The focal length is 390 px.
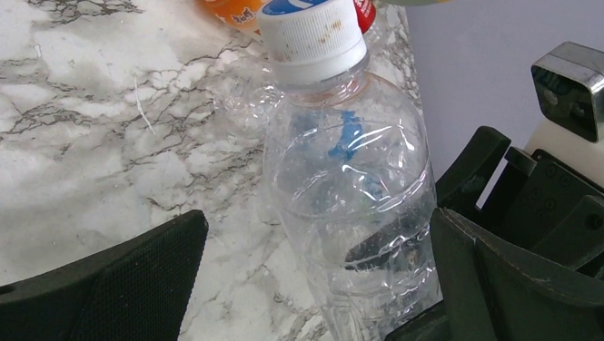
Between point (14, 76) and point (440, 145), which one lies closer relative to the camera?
point (14, 76)

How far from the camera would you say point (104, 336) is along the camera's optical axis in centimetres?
8.7

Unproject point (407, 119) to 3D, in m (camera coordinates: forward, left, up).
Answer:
(0.138, -0.038, 0.018)

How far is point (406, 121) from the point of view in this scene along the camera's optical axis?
0.137 m

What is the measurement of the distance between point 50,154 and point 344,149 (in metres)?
0.187

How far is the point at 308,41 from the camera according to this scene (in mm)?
111

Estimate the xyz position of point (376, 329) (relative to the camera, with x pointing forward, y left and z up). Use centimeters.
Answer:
(18.1, -3.5, -7.4)

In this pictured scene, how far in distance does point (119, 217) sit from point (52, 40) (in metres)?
0.112

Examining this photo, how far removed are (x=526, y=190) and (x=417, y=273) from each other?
0.096 meters

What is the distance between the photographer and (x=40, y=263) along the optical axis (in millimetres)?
226

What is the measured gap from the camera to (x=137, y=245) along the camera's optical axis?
4.22 inches

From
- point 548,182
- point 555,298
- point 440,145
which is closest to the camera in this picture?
point 555,298

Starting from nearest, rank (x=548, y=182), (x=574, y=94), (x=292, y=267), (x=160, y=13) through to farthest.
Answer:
1. (x=574, y=94)
2. (x=548, y=182)
3. (x=160, y=13)
4. (x=292, y=267)

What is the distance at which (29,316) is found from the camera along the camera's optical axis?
67 millimetres

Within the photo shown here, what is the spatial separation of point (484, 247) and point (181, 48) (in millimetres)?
280

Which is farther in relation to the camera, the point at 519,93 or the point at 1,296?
the point at 519,93

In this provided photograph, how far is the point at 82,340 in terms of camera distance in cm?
8.0

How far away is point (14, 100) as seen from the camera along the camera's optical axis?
0.224 meters

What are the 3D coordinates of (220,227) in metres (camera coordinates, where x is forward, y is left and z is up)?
(0.325, 0.065, -0.046)

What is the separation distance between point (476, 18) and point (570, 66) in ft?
1.912

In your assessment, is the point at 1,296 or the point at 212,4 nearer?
the point at 1,296

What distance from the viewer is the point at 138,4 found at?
0.287 m

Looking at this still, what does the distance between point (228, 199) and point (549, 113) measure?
24.3 centimetres
